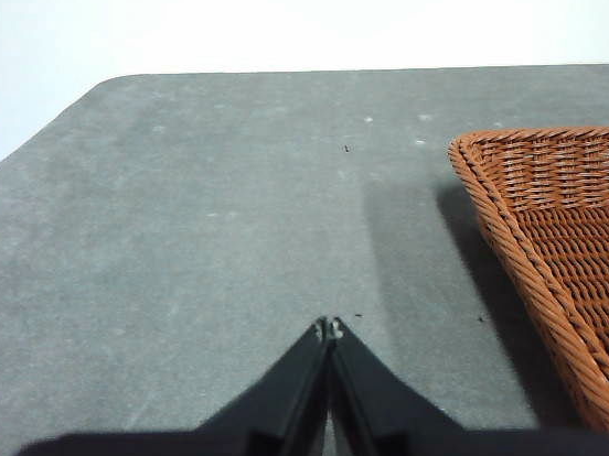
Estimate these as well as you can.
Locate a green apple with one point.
I can't find the green apple in this picture.

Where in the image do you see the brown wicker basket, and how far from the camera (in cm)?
column 563, row 212, 37.6 centimetres

